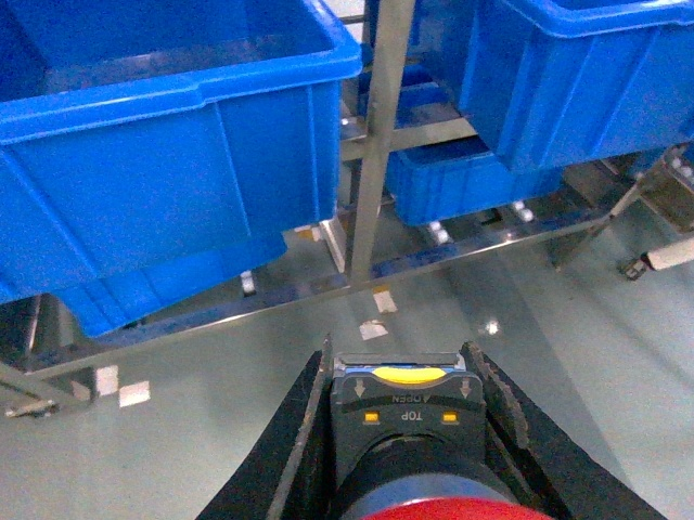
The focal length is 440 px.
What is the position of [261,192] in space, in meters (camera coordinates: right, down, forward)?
(-0.081, -0.065, 0.375)

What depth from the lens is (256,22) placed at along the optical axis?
618 millimetres

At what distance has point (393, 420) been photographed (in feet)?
0.25

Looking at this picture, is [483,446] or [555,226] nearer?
[483,446]

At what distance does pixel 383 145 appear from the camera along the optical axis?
56.8cm

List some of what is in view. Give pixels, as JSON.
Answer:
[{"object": "red button", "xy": [442, 509]}]

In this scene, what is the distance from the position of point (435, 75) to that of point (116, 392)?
974 mm

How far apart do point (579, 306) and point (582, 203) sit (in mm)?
291

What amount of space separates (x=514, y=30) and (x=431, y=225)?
60.3cm

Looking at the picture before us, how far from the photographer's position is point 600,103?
0.43 metres

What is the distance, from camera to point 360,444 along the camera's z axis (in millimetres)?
78

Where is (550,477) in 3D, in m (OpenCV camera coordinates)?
(0.028, 0.031, 0.063)

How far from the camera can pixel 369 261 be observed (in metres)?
0.84

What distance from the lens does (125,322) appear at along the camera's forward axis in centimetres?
81.6

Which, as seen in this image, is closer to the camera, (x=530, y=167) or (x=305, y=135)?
(x=305, y=135)

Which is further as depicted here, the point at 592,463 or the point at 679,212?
the point at 679,212

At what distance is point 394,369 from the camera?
0.296 ft

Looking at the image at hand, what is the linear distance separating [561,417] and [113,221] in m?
1.04
